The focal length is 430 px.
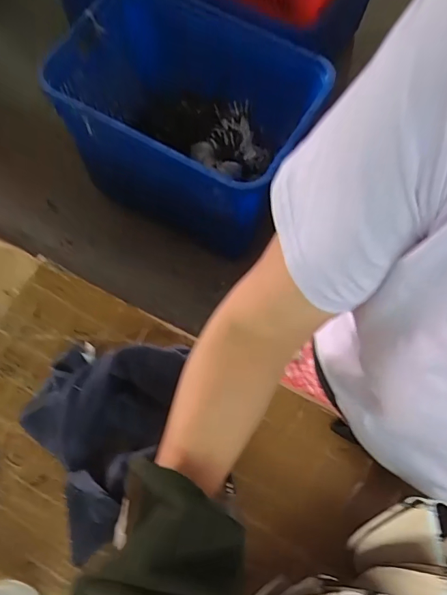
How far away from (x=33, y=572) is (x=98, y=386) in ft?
0.606

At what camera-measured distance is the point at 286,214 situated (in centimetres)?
27.1

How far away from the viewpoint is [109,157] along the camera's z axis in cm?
123.5

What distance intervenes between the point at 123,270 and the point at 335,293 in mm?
1205

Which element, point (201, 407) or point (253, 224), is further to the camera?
point (253, 224)

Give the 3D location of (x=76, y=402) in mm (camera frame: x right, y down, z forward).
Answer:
(-139, 101, 378)

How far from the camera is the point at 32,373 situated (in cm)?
42.7

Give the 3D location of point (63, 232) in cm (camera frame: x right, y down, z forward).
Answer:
(-53.5, -18.2, 148.8)

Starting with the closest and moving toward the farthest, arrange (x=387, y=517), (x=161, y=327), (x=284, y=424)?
(x=387, y=517) < (x=284, y=424) < (x=161, y=327)

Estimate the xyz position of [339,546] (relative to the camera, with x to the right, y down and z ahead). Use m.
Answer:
(0.111, 0.239, 0.362)

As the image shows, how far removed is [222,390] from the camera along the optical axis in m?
0.317

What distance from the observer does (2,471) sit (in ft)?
1.237

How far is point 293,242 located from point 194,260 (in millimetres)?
1167

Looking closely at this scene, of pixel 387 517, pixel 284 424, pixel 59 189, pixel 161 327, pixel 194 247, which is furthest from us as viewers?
pixel 59 189

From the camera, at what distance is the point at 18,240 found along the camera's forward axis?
4.893 feet

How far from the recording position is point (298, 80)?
122.9 centimetres

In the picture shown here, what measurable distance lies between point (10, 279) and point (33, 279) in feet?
0.086

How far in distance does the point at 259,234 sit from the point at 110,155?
0.442 m

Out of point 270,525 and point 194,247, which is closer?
point 270,525

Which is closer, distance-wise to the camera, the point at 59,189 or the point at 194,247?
the point at 194,247

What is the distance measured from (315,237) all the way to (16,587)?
0.372 meters

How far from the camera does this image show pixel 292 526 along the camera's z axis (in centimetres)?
37.2

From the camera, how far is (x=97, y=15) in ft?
4.518
